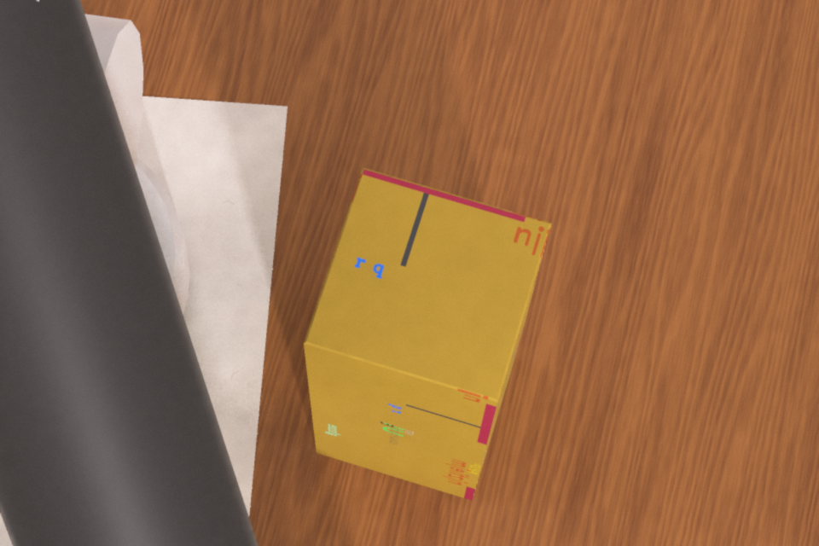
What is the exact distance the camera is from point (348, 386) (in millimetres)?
770

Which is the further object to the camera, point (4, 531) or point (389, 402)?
point (4, 531)

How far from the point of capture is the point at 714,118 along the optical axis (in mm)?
963

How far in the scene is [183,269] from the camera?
35.47 inches

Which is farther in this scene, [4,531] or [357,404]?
[4,531]

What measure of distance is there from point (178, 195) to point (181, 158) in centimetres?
1.9

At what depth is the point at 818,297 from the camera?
93.6 centimetres

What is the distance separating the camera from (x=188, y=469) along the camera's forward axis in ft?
2.123

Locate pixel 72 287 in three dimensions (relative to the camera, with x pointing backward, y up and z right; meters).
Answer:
(-0.610, -0.005, -0.105)

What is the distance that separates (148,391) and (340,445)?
0.828 ft

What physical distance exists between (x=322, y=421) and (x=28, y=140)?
281 mm

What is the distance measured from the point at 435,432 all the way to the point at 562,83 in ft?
0.791

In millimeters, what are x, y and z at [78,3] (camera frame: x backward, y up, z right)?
(-617, 85, -104)

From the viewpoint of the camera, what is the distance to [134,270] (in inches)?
24.64

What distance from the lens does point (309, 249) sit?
93.8cm

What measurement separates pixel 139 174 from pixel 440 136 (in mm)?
150

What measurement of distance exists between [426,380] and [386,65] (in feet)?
0.925

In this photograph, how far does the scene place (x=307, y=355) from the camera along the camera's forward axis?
743 millimetres

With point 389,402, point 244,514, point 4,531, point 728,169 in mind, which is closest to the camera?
point 244,514

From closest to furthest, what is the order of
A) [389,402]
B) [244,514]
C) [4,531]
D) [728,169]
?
[244,514]
[389,402]
[4,531]
[728,169]

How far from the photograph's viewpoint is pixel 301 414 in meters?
0.913

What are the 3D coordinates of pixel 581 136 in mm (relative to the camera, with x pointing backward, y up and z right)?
(-958, 67, 84)
